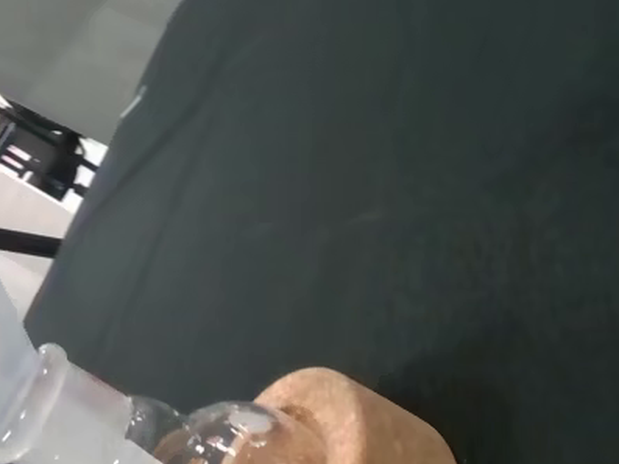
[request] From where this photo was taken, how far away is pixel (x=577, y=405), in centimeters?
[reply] 19.9 cm.
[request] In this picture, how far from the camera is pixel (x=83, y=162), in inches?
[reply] 140.6 in.
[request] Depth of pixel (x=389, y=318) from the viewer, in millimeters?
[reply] 280 mm.
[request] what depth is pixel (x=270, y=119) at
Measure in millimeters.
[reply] 487 mm.
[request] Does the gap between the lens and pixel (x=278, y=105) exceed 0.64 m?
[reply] No.
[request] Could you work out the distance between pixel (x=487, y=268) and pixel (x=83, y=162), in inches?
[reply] 135.8 in.
